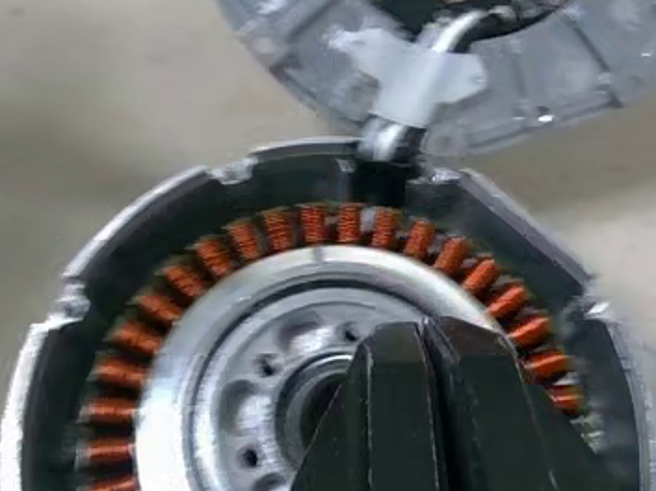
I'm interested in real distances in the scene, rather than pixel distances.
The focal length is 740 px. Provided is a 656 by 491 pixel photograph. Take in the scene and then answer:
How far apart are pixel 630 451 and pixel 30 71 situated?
14.6cm

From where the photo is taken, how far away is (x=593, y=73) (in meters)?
0.127

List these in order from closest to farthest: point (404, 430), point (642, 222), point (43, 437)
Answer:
point (404, 430) < point (43, 437) < point (642, 222)

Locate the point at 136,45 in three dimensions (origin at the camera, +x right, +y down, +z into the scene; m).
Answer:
(-0.044, -0.046, 0.169)

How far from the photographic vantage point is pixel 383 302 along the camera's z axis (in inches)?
4.51

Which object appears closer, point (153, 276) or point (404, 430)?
point (404, 430)

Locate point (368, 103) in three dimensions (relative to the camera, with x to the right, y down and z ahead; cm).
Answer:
(0.7, -2.3, 12.0)

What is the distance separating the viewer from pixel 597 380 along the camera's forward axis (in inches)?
4.58

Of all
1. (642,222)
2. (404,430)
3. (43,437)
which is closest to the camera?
(404,430)

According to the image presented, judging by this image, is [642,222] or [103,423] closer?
[103,423]

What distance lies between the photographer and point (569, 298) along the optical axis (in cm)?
11.9

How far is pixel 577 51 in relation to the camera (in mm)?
127

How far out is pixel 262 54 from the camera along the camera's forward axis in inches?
4.68

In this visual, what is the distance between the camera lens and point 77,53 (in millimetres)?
169

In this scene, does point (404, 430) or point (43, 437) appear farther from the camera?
point (43, 437)

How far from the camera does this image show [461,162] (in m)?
0.161

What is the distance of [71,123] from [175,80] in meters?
0.025

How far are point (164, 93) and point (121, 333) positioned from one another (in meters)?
0.068

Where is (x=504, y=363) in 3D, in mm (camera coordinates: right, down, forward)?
(19, 13, 80)

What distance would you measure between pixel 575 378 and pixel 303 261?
4.8cm

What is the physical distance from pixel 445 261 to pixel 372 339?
0.033 meters

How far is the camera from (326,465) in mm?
71

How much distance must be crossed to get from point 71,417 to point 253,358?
30mm
